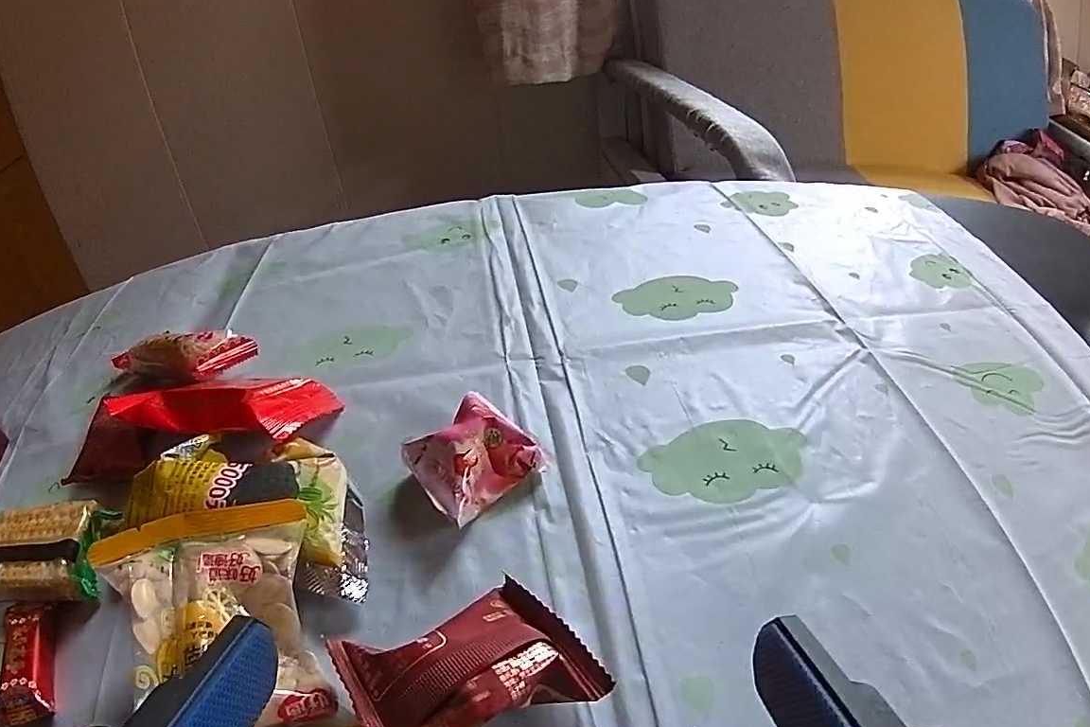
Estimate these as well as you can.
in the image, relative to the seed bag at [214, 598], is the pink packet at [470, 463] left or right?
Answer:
right
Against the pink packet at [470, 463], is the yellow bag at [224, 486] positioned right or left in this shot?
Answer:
left
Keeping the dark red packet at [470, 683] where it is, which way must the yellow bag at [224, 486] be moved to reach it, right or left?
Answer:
right
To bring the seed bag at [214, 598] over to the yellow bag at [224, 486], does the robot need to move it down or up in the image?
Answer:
up
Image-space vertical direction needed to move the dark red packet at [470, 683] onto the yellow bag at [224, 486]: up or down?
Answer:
up
